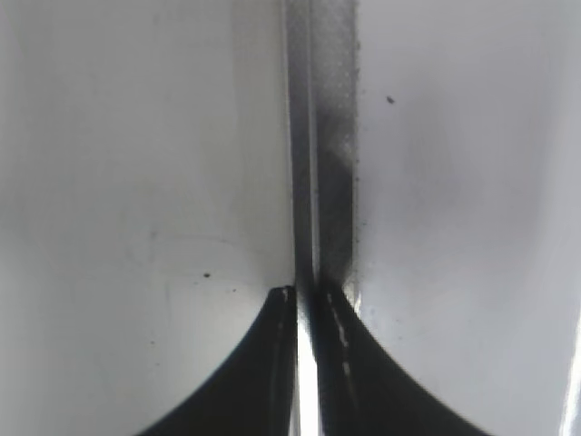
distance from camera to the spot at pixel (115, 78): 10.9cm
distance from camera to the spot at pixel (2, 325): 12.6cm
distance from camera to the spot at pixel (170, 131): 11.3cm
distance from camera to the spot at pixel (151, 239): 12.0cm
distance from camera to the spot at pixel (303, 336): 12.7cm
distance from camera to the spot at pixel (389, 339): 12.8cm
